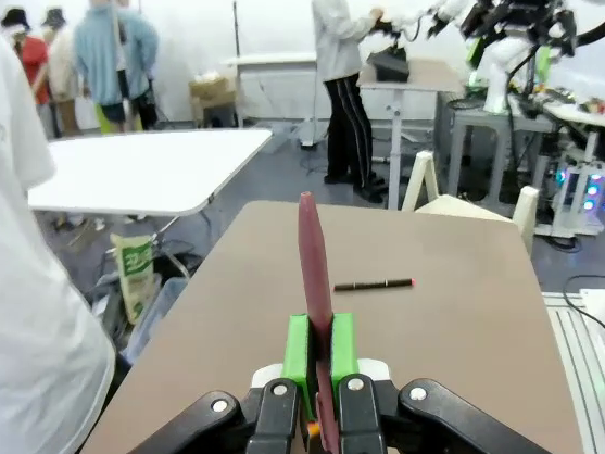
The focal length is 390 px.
Work out how much farther the point at (299, 169) lies from the camera than the point at (60, 400) does. Measure in millimeters. Digits only.
2815
How far are the point at (60, 400) and the point at (419, 256) from each other? Measure in millimeters. Digits only.
646
From where this photo was taken, how far away is the point at (58, 50)? Measure in millimeters. Digits only.
2735
Can you tell if the point at (379, 243) is more than 300 mm away from the camera? Write 1 for yes and 0 for no.
1
